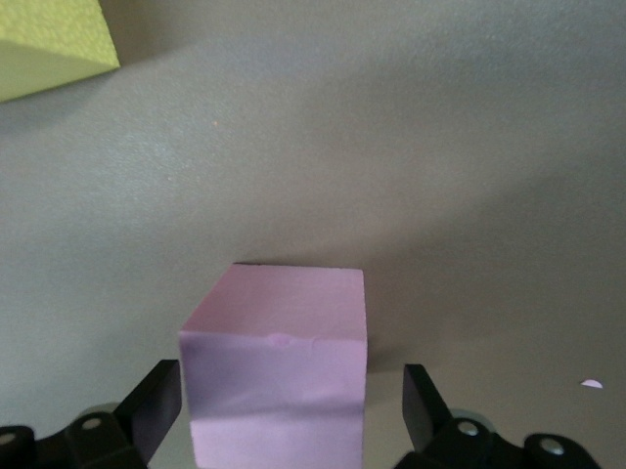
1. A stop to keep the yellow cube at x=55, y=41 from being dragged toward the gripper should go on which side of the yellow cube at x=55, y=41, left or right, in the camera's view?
right
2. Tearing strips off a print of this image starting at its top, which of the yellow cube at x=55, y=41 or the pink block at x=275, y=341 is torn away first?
the yellow cube
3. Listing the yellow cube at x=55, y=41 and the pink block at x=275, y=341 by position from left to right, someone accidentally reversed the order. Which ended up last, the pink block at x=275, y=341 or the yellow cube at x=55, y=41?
the yellow cube
